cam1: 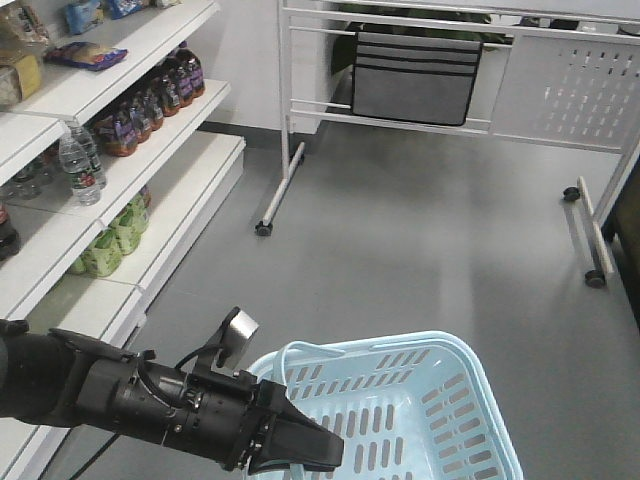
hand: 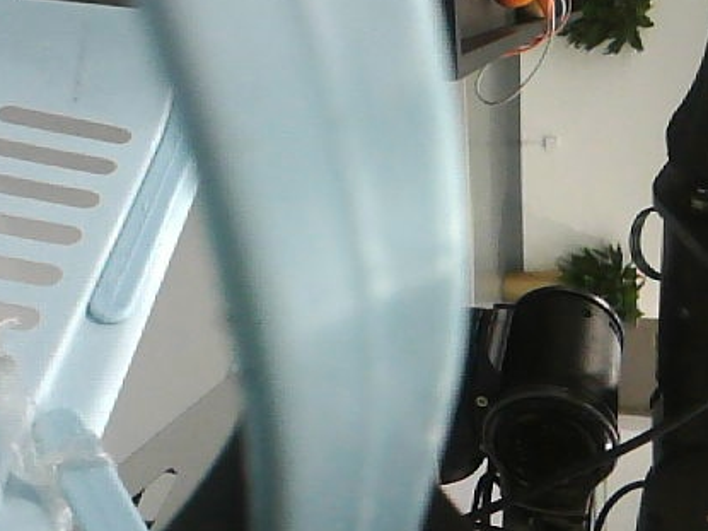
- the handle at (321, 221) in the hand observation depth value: 6.2 centimetres
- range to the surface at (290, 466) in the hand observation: 8.1 centimetres
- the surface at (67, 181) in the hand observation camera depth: 27.9 centimetres
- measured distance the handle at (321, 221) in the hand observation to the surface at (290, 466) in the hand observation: 3.0 centimetres
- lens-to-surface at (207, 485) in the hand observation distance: 9.1 centimetres
